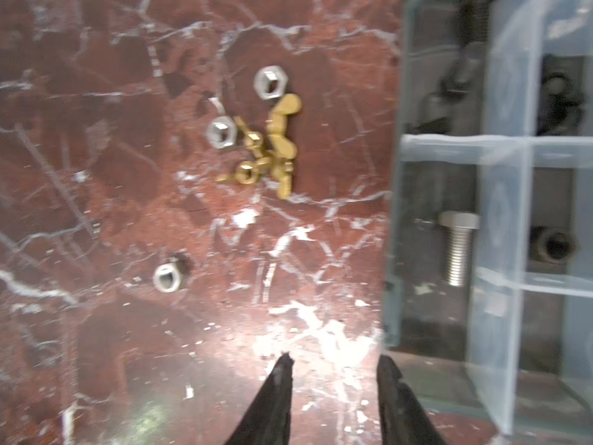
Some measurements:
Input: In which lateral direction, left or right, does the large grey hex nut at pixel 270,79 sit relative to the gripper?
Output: Left.
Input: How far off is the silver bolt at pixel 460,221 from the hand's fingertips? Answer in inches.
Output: 4.9 inches.
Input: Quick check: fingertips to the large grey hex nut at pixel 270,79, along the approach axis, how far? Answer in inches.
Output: 6.8 inches.
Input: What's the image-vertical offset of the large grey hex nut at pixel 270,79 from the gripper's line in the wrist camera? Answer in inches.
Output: Up by 3.7 inches.
